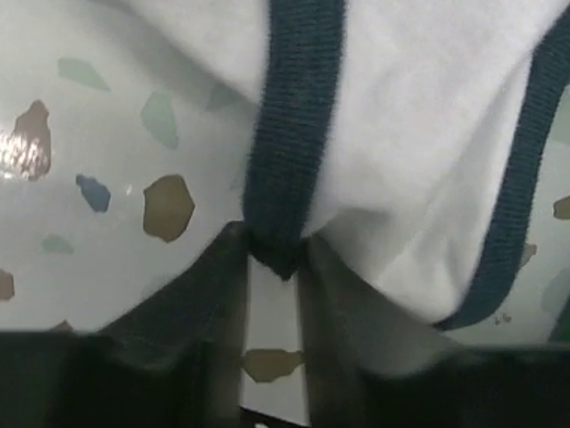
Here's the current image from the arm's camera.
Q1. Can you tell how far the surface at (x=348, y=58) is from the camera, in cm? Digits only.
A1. 11.8

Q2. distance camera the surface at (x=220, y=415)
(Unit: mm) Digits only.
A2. 78

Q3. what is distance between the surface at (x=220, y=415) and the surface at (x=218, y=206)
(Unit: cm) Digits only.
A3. 9.4

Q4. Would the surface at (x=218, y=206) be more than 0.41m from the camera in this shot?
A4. Nope

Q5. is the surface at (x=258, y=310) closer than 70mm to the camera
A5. Nope

